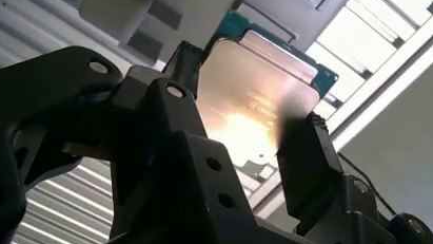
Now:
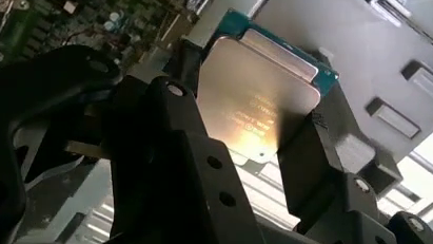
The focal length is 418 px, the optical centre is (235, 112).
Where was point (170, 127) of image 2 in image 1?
on the gripper
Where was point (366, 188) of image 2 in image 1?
on the gripper
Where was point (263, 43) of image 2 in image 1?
moved
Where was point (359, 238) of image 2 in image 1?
on the gripper
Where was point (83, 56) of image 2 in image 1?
on the gripper
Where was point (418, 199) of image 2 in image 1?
hidden
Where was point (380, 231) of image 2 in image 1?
on the gripper
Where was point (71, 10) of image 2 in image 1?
out of view
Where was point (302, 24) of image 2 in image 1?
out of view
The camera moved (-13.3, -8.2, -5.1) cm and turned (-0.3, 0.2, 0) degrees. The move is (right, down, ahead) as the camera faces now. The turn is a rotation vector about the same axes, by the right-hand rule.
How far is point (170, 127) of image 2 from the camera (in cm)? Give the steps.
In image 1: it moves with the camera, so can't triangulate
Estimated depth ≈ 9.4 cm
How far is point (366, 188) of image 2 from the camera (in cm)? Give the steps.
In image 1: it moves with the camera, so can't triangulate
Estimated depth ≈ 11.9 cm
